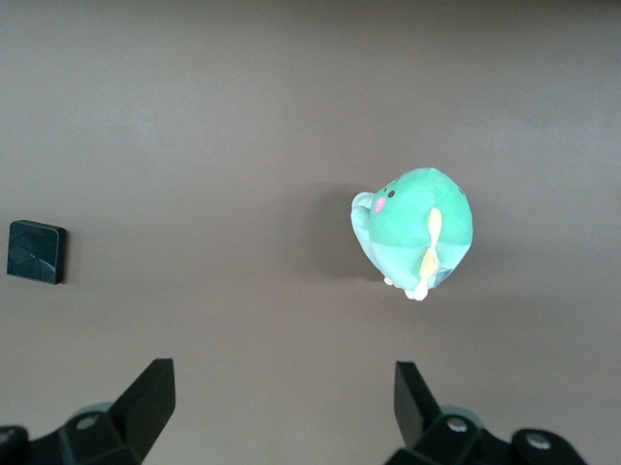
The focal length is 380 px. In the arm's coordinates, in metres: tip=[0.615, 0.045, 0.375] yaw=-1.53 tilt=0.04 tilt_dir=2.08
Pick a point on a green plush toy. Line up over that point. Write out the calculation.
Green plush toy: pixel (412, 227)
Spot straight below the gripper: (313, 240)
Error right in the picture ≈ 0.099 m
Error up in the picture ≈ 0.039 m
Picture right, in the arm's axes = (cos(yaw), sin(yaw)) = (cos(-1.53), sin(-1.53)) = (0.041, -0.999)
Picture up, in the arm's axes = (-sin(yaw), cos(yaw)) = (0.999, 0.041)
Move = error right × picture right + error up × picture up = 0.099 × (0.041, -0.999) + 0.039 × (0.999, 0.041) = (0.043, -0.097) m
Goal = tip + move = (0.615, 0.045) + (0.043, -0.097) = (0.658, -0.052) m
Distance to move = √(0.043² + (-0.097)²) = 0.106 m
Lined up already (within 0.02 m)? 0.106 ≥ 0.02, so no
